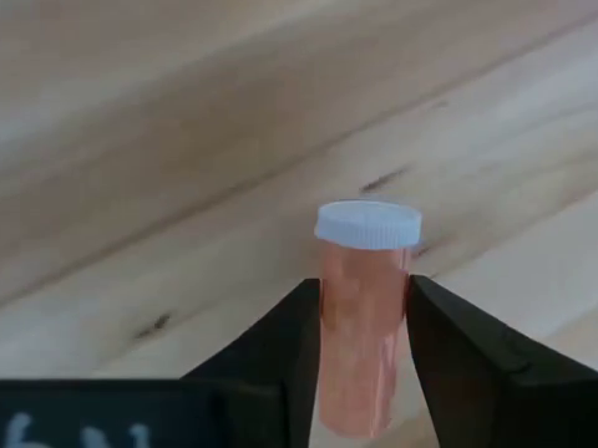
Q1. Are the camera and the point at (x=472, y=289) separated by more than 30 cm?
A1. No

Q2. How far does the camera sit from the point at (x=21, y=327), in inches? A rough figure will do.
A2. 4 in

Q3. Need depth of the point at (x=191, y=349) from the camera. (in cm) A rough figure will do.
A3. 12 cm

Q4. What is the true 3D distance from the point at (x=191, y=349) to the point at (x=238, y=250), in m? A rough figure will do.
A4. 0.03 m

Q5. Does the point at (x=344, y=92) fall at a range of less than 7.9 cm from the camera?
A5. No

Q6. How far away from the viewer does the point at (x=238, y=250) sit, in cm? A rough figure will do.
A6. 11 cm

